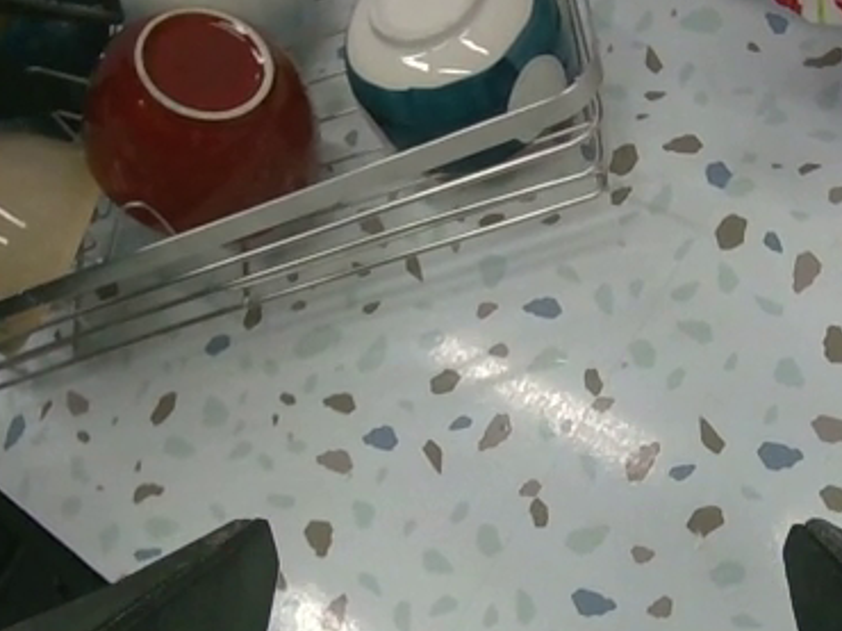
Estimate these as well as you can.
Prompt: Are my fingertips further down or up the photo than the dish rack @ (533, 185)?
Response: down

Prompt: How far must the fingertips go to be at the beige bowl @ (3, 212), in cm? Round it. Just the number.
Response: 38

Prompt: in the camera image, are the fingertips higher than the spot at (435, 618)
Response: yes

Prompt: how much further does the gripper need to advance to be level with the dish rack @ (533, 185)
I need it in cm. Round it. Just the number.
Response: 32

